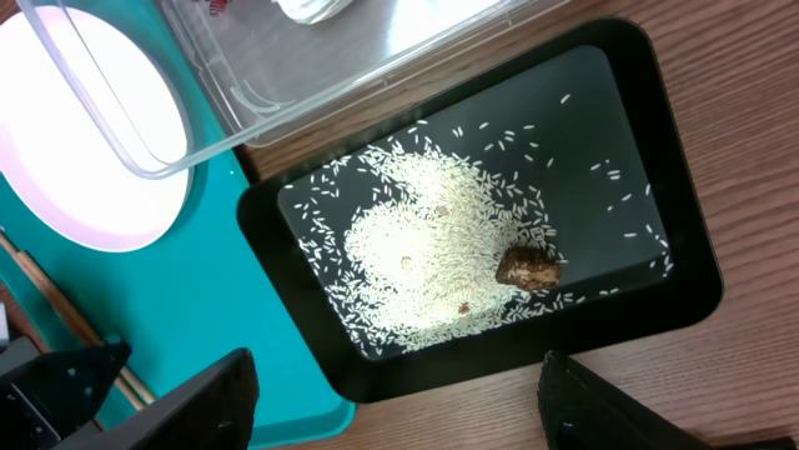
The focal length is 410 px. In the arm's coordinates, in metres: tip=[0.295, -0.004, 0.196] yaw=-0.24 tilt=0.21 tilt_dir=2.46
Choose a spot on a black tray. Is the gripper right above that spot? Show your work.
Black tray: pixel (603, 51)
Going straight down, the gripper lands at: (453, 179)
Gap right in the image ≈ 0.084 m
Gap up in the image ≈ 0.081 m
Image right, in the arm's axes = (cos(yaw), sin(yaw)) = (cos(-0.24), sin(-0.24)) = (0.971, -0.238)
Image up, in the arm's axes = (-sin(yaw), cos(yaw)) = (0.238, 0.971)
Move = gap right · image right + gap up · image up = 0.084 · (0.971, -0.238) + 0.081 · (0.238, 0.971) = (0.101, 0.059) m
New position = tip + move = (0.295, -0.004) + (0.101, 0.059) = (0.396, 0.055) m
Length of the move = √(0.101² + 0.059²) = 0.117 m
Lined up (within 0.02 m)? 0.117 ≥ 0.02, so no
